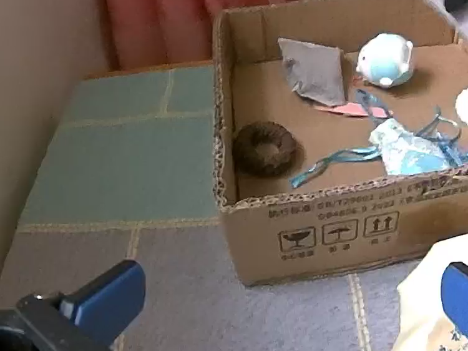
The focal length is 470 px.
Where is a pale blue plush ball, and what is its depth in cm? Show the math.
Location: (386, 61)
Edge pixels: (356, 61), (413, 61)
Apparent size = 413 − 356 = 57 px
Physical size ≈ 5.0 cm
Distance = focal length × physical size / apparent size = 470 × 5.0 / 57 = 41.2 cm
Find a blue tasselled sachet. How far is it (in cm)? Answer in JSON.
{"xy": [408, 155], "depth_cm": 31.4}
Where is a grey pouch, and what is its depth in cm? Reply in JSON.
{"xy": [314, 70], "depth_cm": 40.2}
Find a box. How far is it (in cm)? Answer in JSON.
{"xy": [411, 217], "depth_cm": 26.4}
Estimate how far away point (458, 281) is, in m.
0.12
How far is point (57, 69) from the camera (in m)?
0.49
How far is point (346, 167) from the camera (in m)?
0.34
